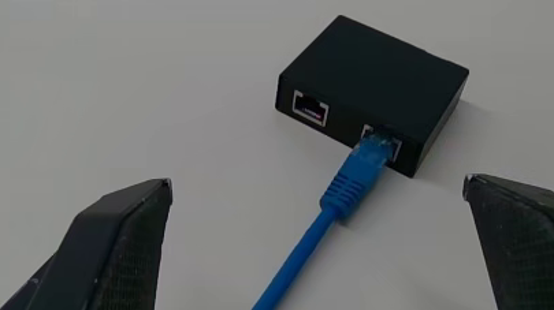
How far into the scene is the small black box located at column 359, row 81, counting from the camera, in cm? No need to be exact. 18 cm
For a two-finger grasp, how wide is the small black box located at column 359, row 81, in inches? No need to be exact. 2 in
